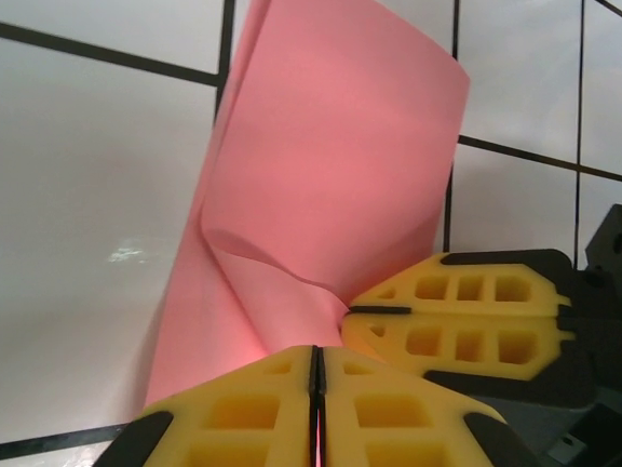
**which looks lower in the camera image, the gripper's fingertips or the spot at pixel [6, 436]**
The spot at pixel [6, 436] is lower in the camera image.

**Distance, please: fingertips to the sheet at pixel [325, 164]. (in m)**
The gap is 0.074 meters.

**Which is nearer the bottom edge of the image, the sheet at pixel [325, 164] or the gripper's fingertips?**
The gripper's fingertips are nearer the bottom of the image than the sheet at pixel [325, 164].

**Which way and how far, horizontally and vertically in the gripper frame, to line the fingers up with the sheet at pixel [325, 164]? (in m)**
It's 0.003 meters to the right and 0.021 meters up.

